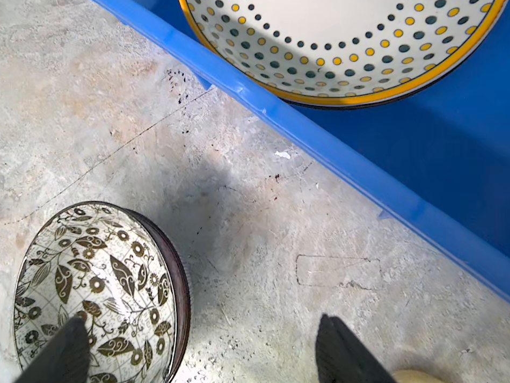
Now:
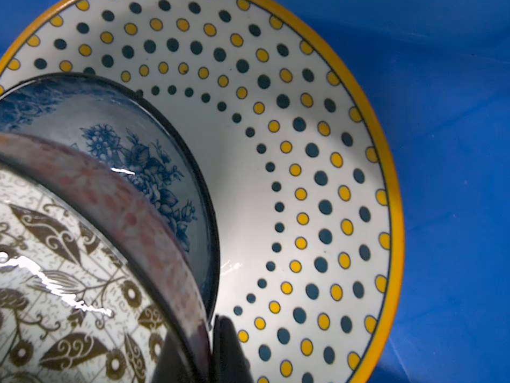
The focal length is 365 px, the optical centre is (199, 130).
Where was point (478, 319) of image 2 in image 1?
out of view
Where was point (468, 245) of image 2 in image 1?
out of view
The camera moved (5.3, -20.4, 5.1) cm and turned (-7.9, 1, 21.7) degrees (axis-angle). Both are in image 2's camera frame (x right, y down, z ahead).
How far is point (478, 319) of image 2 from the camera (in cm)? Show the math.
Match in image 1: out of view, so can't triangulate
Depth by eye: about 17.1 cm
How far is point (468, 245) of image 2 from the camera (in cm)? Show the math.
Match in image 1: out of view, so can't triangulate
Depth by eye: about 17.1 cm
